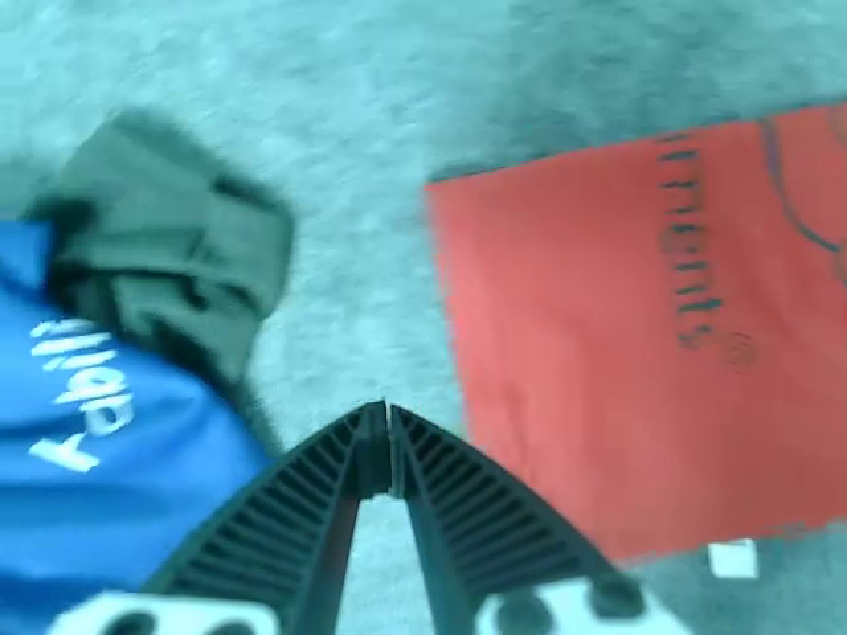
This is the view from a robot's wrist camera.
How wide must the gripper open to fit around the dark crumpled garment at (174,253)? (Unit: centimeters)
8.5 centimeters
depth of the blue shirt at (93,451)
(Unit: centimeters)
19.4 centimeters
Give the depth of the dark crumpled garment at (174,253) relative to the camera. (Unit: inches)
8.0 inches
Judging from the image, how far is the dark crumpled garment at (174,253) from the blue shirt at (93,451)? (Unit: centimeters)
6.9 centimeters
